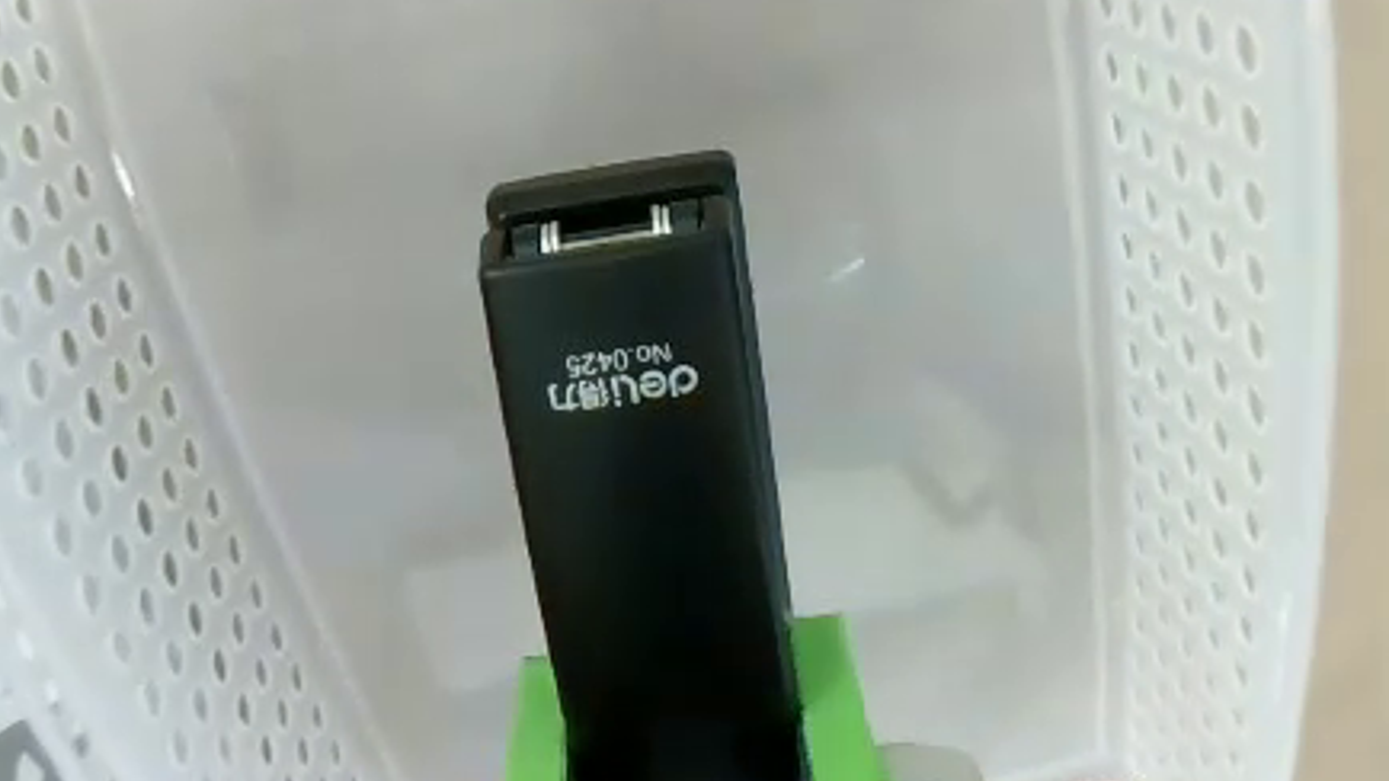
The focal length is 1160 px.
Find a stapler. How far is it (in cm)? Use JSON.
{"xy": [635, 555], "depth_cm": 13.4}
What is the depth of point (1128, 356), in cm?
22.8
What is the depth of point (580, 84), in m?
0.214
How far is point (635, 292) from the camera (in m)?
0.129
